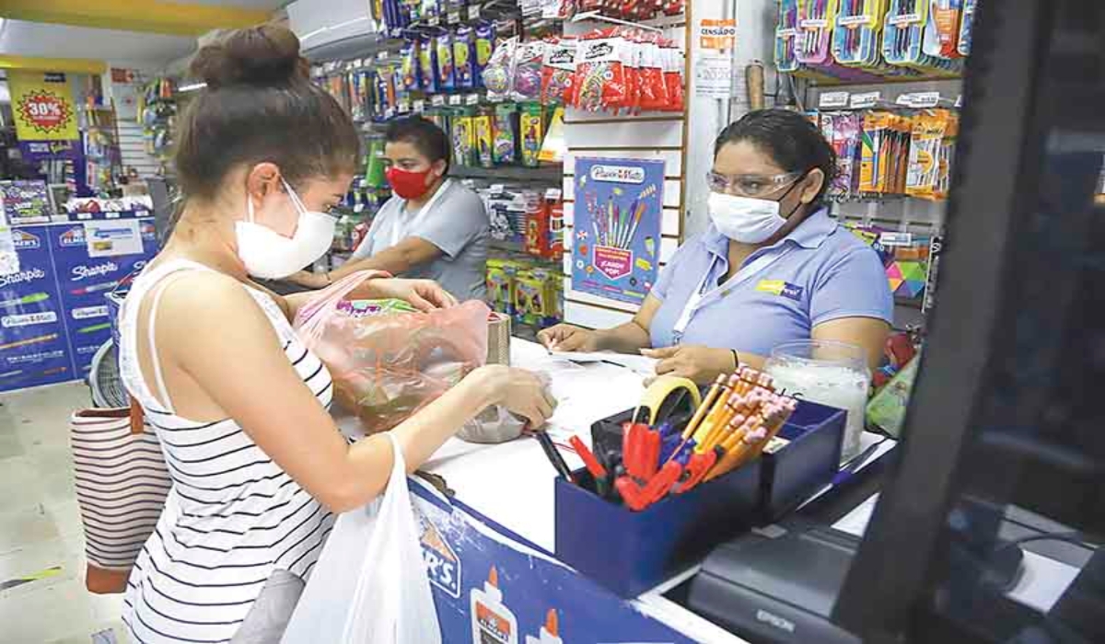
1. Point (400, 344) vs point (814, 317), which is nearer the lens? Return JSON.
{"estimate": "point (400, 344)"}
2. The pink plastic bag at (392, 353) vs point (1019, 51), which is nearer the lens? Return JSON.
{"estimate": "point (1019, 51)"}
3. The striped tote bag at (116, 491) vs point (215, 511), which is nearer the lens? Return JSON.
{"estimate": "point (215, 511)"}
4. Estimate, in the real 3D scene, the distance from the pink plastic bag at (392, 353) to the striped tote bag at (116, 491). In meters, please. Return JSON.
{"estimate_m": 0.48}
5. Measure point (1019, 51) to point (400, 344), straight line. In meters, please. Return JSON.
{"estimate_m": 0.92}
